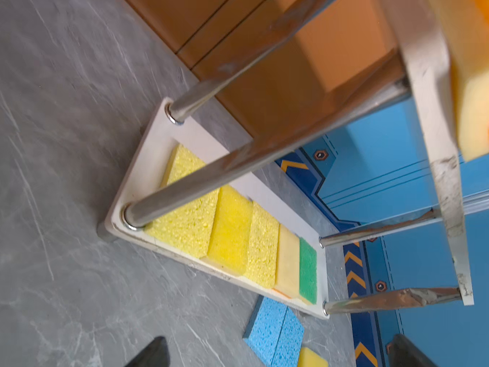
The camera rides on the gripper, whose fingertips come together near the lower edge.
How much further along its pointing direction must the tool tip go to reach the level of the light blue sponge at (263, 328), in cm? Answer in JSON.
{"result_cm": 25.4}
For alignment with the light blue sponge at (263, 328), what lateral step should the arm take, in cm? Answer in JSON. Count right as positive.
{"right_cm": -2.7}
